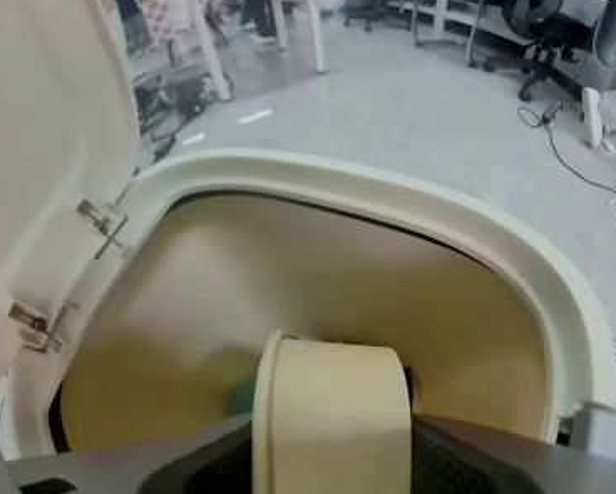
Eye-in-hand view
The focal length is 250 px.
Report the depth value at the point at x=402, y=114. Answer: Approximately 86.0 cm
How much deeper does the point at x=310, y=64 sit in the image than the point at x=561, y=169? Answer: Approximately 66.9 cm
Compared with the point at x=370, y=97, is the point at x=459, y=119 closer to the camera? (yes/no) Answer: Yes
